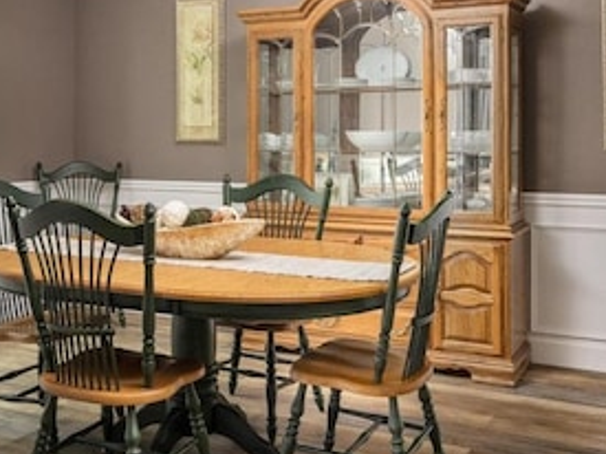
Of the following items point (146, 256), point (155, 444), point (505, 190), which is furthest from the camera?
point (505, 190)

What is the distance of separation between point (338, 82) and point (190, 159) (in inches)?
50.5

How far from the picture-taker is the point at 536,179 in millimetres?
4456

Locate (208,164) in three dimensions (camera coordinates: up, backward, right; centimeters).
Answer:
(39, -529, -59)

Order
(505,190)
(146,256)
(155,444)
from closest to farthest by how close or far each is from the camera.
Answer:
1. (146,256)
2. (155,444)
3. (505,190)

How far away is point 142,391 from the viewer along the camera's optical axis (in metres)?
2.63

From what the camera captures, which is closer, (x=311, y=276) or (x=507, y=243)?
(x=311, y=276)

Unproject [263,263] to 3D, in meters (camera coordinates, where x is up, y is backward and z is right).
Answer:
(-0.13, -3.12, -0.15)

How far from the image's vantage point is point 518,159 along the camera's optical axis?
4359 millimetres

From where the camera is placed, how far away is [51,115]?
5485mm

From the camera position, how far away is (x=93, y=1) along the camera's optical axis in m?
5.52

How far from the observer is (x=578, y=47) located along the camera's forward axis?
428 cm

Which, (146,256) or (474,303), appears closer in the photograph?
(146,256)

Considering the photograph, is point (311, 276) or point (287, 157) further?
point (287, 157)

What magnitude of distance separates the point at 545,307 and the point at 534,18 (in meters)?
1.47

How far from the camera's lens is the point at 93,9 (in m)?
5.53

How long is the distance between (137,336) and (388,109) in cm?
194

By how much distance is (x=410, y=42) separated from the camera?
4295mm

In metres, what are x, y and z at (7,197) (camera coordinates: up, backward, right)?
(0.10, -2.90, -1.02)

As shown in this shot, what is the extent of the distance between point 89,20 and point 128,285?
3410 millimetres

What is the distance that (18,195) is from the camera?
3304 mm

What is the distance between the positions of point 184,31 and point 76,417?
8.44ft

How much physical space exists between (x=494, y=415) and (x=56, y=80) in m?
3.45
